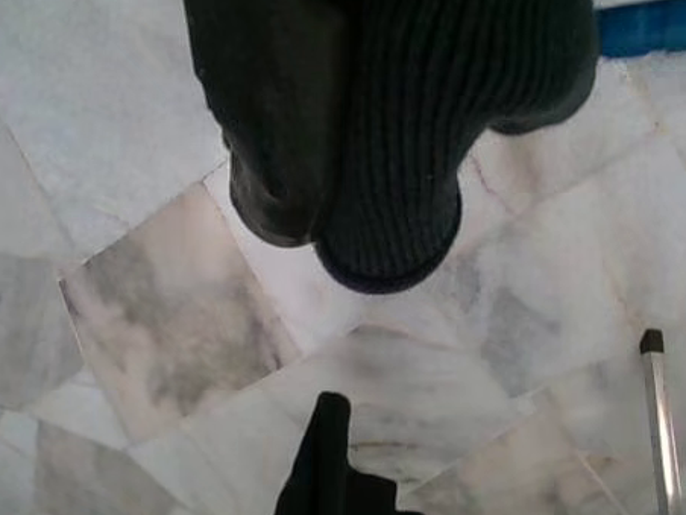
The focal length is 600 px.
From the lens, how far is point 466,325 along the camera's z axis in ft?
2.843

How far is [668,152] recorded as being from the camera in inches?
29.36

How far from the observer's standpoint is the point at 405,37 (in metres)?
0.072

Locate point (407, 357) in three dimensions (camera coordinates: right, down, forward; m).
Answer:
(0.094, 0.149, 0.898)

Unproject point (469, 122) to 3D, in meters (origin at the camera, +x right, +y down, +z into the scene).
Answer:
(0.015, -0.016, 0.074)

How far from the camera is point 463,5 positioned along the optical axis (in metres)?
0.068

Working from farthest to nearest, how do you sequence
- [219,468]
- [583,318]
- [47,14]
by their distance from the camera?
[219,468] → [583,318] → [47,14]

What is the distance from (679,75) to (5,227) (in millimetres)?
903

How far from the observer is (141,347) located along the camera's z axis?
92.8cm

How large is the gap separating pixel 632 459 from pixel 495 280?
0.395m

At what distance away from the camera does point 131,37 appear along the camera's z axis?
725 millimetres

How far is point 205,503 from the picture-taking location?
3.530 ft

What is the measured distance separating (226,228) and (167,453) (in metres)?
0.453

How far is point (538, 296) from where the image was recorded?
840mm

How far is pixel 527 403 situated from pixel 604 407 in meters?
0.113

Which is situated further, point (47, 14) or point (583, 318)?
point (583, 318)

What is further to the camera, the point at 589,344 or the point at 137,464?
the point at 137,464

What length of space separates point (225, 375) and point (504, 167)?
20.41 inches

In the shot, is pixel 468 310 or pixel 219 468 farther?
pixel 219 468

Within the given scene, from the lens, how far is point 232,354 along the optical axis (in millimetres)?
923

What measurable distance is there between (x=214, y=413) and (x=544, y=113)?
3.189 ft

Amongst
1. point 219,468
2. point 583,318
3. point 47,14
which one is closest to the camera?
point 47,14

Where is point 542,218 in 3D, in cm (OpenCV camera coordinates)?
(25.5, -5.0, 79.2)
